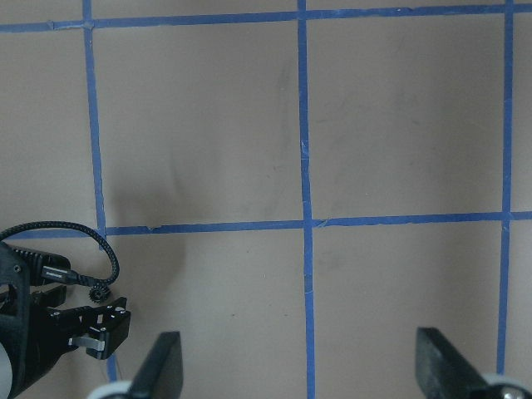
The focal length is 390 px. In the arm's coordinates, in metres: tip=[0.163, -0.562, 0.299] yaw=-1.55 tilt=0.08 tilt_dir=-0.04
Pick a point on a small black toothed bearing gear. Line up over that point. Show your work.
Small black toothed bearing gear: pixel (98, 294)
Where the gripper would land: (277, 238)
Offset right in the image ≈ -0.216 m
Offset up in the image ≈ -0.063 m
Image right, in the arm's axes = (cos(yaw), sin(yaw)) = (cos(-1.55), sin(-1.55)) = (0.021, -1.000)
Image up, in the arm's axes = (-sin(yaw), cos(yaw)) = (1.000, 0.021)
Move = offset right · image right + offset up · image up = -0.216 · (0.021, -1.000) + (-0.063) · (1.000, 0.021) = (-0.068, 0.215) m
Target = tip + move = (0.163, -0.562) + (-0.068, 0.215) = (0.095, -0.347) m
Length of the move = √((-0.068)² + 0.215²) = 0.225 m
Lined up already (within 0.02 m)? 0.225 ≥ 0.02, so no
